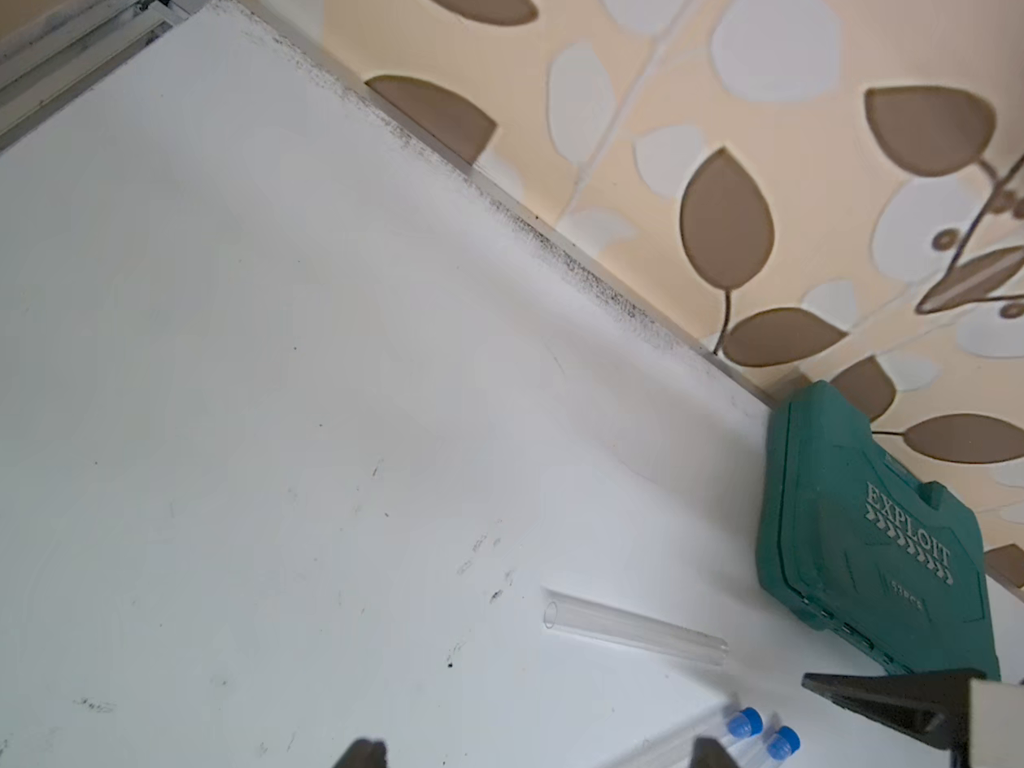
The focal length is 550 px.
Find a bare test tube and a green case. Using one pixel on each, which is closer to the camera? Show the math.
Bare test tube: at (580, 617), depth ≈ 34.0 cm
Green case: at (868, 543), depth ≈ 43.1 cm
Compare the depths: 34.0 < 43.1
Closer to the camera: bare test tube
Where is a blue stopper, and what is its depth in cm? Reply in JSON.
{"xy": [786, 742], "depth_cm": 37.4}
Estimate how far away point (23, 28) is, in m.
0.326
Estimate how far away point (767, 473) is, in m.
0.482
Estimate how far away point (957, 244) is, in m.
0.399
